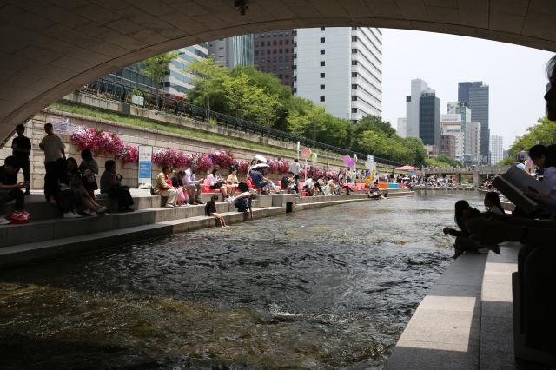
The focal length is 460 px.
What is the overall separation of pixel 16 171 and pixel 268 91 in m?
68.3

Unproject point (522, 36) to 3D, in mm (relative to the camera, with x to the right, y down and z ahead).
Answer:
(5083, -3096, 9500)

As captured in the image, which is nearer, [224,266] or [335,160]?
[224,266]

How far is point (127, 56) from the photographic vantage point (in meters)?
12.7

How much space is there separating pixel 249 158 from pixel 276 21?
1038 inches

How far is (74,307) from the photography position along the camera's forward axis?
5430 mm

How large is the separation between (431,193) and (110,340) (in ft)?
185

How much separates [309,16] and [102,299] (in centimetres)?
765

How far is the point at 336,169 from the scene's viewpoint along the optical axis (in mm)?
59750

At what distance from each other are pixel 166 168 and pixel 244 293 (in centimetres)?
821

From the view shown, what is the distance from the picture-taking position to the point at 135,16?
985 centimetres

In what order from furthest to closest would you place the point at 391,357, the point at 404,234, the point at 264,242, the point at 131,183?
1. the point at 131,183
2. the point at 404,234
3. the point at 264,242
4. the point at 391,357

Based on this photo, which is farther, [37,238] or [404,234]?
[404,234]

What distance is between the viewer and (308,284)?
22.4 ft

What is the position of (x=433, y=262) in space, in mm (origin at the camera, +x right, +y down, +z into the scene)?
(2969, 1480, 8703)

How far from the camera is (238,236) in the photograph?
12008 mm

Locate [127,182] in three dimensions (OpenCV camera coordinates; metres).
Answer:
(-7.12, -0.10, 21.58)

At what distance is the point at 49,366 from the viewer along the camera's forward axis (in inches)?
146

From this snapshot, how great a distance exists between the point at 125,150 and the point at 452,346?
1998cm

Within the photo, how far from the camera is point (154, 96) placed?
2861 cm

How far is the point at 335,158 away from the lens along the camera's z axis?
65875 mm

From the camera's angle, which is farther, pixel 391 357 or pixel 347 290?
pixel 347 290

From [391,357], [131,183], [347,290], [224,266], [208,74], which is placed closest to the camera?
[391,357]
